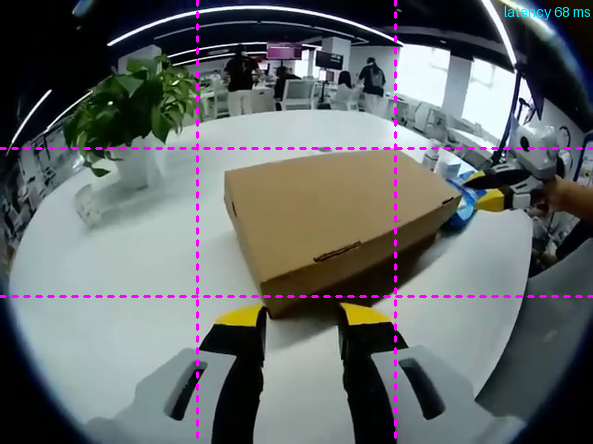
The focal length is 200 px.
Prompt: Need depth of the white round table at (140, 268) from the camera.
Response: From the lens, the white round table at (140, 268) is about 20.3 cm away.

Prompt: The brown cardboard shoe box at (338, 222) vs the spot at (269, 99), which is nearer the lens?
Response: Comparing the brown cardboard shoe box at (338, 222) and the spot at (269, 99), the smaller distance from the camera belongs to the brown cardboard shoe box at (338, 222).

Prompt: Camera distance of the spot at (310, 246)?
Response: The distance between the lens and the spot at (310, 246) is 14.4 cm.

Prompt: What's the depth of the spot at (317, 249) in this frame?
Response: In this image, the depth of the spot at (317, 249) is roughly 14.3 cm.

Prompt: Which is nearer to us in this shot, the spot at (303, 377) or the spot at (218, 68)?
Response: Between the spot at (303, 377) and the spot at (218, 68), the one that comes first in depth is the spot at (303, 377).

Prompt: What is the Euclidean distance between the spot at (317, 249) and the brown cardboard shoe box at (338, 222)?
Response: A straight line from the spot at (317, 249) to the brown cardboard shoe box at (338, 222) would be 3.6 cm long.

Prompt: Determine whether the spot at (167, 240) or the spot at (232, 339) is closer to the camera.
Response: Looking at the spot at (167, 240) and the spot at (232, 339), the camera sits closer to the spot at (232, 339).

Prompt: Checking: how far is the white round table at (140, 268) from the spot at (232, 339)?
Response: Measured in 3D, the distance from the white round table at (140, 268) to the spot at (232, 339) is 24.4 cm.

